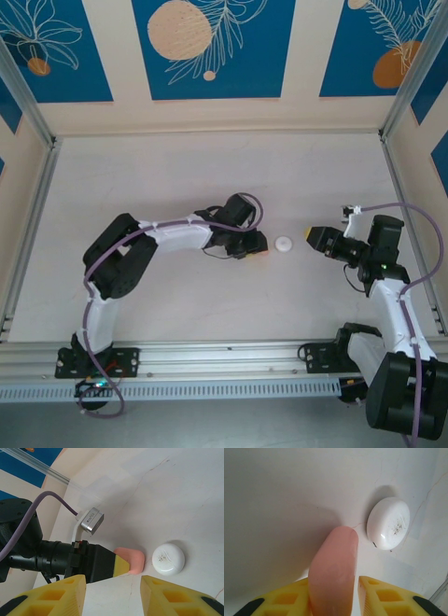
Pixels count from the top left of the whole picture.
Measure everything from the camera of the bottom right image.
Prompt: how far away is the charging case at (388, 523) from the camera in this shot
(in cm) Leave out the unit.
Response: 11.2

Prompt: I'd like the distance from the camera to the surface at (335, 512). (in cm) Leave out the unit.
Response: 10.1

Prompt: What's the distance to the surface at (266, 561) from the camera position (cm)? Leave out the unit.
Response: 8.0

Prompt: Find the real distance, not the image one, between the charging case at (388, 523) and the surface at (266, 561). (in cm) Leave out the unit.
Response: 9.3

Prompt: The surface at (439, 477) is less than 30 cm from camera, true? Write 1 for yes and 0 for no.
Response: 1

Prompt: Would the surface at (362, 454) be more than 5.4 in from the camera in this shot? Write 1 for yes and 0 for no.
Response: 0

